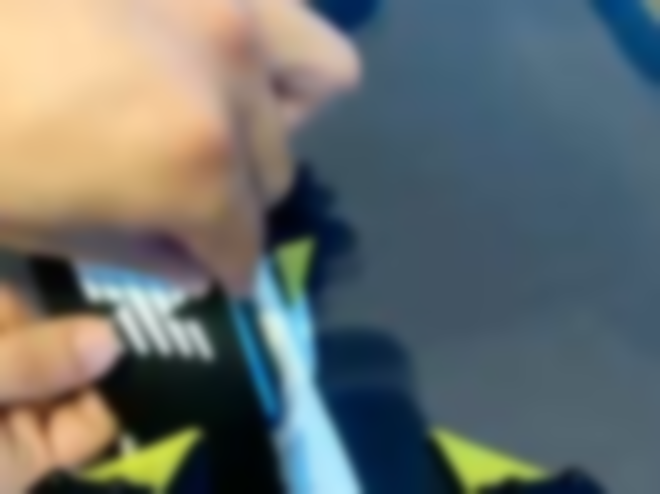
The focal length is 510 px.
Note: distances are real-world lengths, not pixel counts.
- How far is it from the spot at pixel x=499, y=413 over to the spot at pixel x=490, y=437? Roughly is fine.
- 15 mm
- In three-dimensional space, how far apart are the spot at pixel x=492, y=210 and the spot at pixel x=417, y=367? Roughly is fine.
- 110 mm
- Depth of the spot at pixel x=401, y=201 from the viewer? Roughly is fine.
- 316 mm
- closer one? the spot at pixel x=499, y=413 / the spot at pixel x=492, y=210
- the spot at pixel x=499, y=413
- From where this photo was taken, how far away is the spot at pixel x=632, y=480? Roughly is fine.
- 243 mm
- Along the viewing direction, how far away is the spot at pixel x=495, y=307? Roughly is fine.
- 288 mm
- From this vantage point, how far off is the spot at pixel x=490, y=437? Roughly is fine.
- 261 mm
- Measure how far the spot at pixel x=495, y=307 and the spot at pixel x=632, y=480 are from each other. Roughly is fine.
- 142 mm
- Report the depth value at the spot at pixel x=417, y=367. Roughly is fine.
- 278 mm
